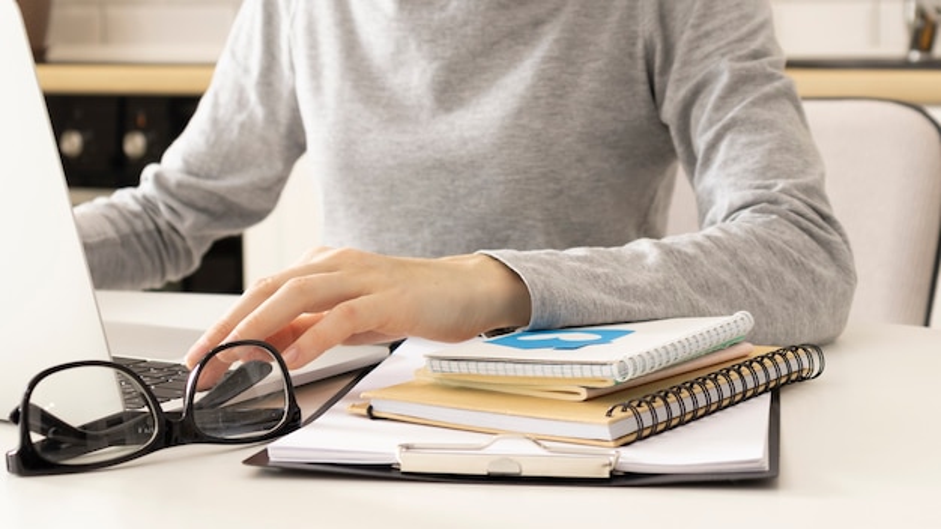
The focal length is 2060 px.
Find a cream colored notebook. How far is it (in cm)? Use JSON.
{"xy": [603, 409], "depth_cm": 91.4}
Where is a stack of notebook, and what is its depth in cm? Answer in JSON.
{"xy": [594, 380], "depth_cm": 92.9}
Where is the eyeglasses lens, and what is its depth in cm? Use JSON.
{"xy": [89, 415], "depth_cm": 92.0}
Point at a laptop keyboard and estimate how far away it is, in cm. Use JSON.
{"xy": [158, 377], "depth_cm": 107.4}
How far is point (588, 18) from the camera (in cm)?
143.3
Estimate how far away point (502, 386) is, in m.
0.959
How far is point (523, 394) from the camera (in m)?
0.951
